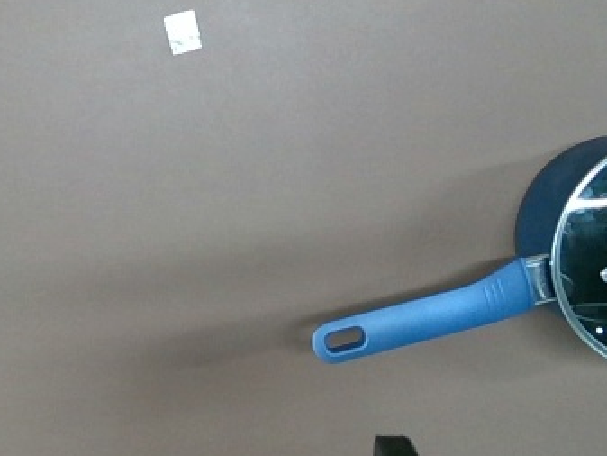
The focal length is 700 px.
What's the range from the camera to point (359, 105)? approximately 56.0 centimeters
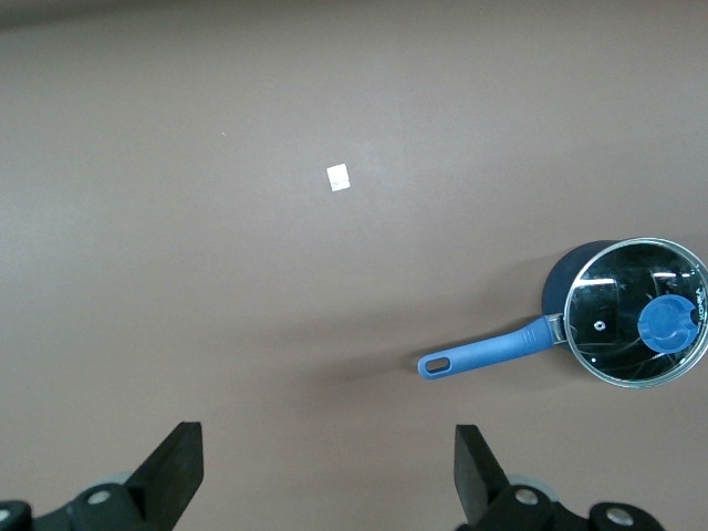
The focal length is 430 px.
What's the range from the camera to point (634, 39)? approximately 52.9 centimeters
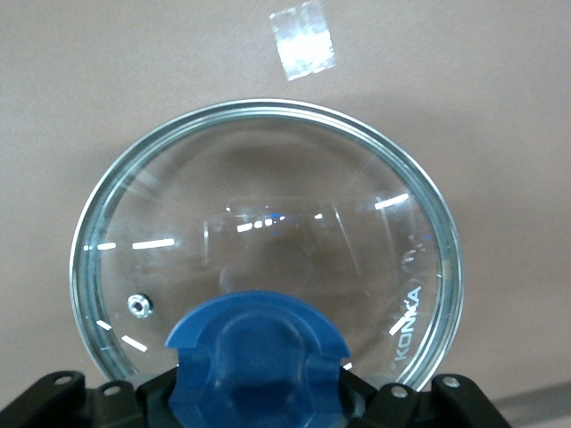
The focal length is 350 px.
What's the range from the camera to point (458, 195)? approximately 18.8 centimeters
